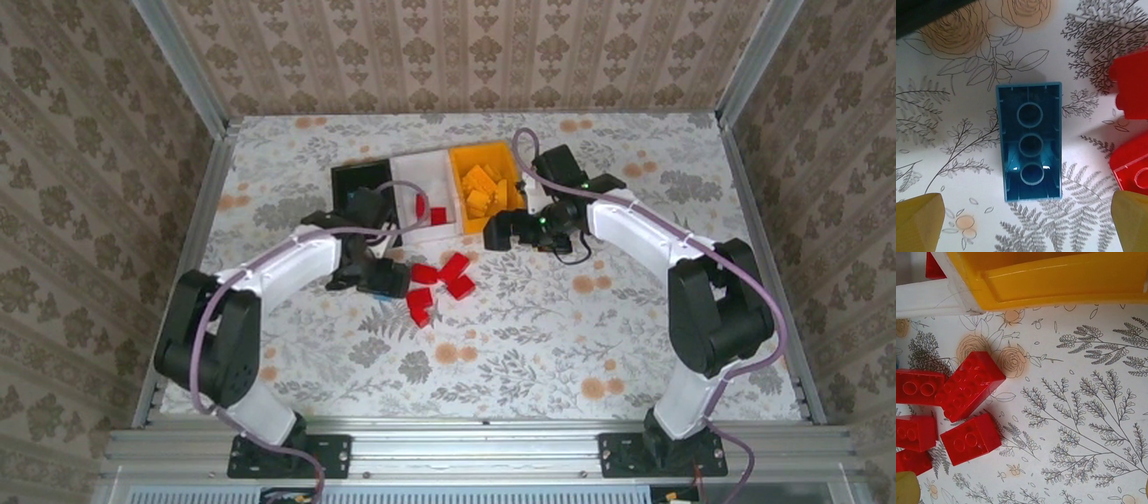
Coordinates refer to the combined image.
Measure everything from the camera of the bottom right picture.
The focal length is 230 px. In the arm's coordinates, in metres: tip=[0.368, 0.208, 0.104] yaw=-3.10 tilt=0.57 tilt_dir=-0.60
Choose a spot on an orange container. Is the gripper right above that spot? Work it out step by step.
Orange container: pixel (1076, 275)
Going straight down, the gripper lands at: (1086, 427)
Offset right in the picture ≈ 0.004 m
Offset up in the picture ≈ 0.094 m
Picture right, in the arm's axes = (cos(yaw), sin(yaw)) = (cos(-3.10), sin(-3.10)) = (-0.999, -0.042)
Picture up, in the arm's axes = (-sin(yaw), cos(yaw)) = (0.042, -0.999)
Move = offset right × picture right + offset up × picture up = 0.004 × (-0.999, -0.042) + 0.094 × (0.042, -0.999) = (0.000, -0.094) m
Goal = tip + move = (0.368, 0.208) + (0.000, -0.094) = (0.368, 0.114) m
Distance to move = √(0.000² + (-0.094)²) = 0.094 m
Lined up (within 0.02 m)? 0.094 ≥ 0.02, so no
